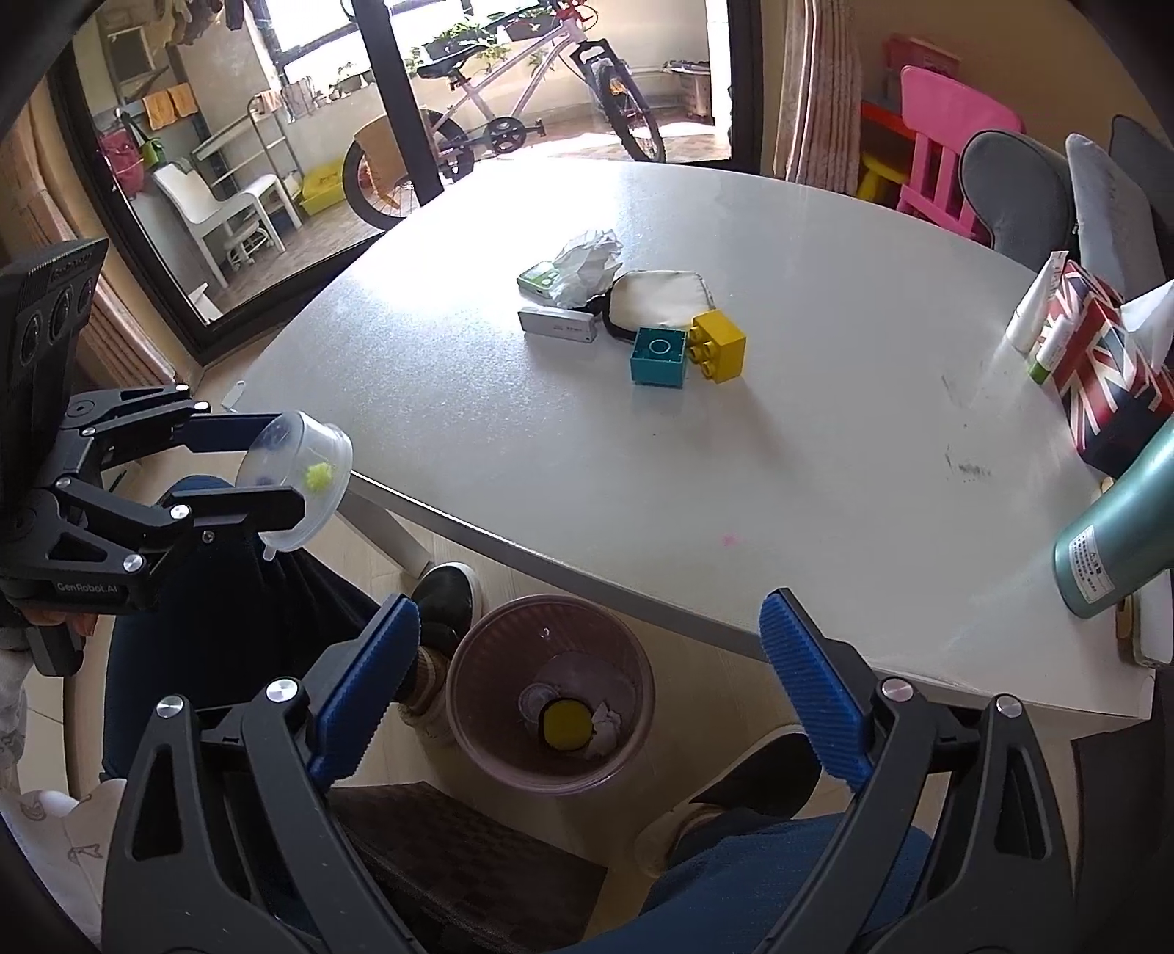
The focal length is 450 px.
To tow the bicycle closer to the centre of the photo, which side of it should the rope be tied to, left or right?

right

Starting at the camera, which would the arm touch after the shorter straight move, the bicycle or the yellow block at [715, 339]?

the yellow block

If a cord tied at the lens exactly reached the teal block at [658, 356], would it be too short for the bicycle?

yes

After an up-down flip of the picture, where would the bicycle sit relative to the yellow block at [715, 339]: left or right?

left

